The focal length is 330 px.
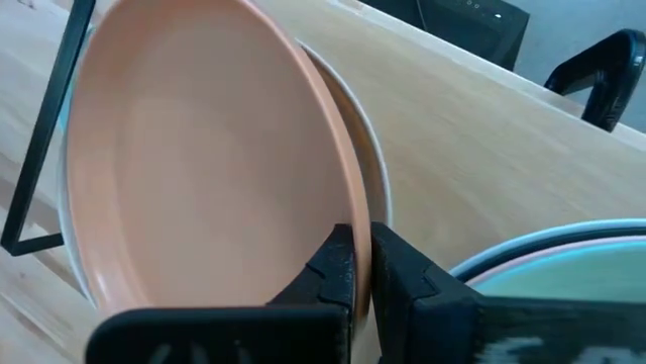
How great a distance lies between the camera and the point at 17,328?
45.6cm

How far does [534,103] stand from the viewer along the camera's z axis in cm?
13.3

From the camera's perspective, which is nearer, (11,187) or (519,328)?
(519,328)

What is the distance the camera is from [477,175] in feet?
0.46

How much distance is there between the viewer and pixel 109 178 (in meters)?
0.18

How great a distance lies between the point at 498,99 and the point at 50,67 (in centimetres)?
49.9

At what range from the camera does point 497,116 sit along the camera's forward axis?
137mm

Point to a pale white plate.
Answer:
[375, 173]

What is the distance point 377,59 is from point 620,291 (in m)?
0.13

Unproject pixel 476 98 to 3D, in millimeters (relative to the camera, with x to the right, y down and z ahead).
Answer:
(63, -36, 139)

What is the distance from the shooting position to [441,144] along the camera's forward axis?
144mm

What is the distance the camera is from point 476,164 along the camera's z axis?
0.463 ft

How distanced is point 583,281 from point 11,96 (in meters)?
0.60

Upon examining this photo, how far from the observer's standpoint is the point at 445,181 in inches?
5.73

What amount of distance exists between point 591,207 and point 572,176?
1.5 cm

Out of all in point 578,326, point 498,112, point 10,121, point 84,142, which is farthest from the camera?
point 10,121

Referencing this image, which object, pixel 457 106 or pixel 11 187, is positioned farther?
pixel 11 187

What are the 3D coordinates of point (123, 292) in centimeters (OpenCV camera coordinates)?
(-10.8, 5.8, 17.0)
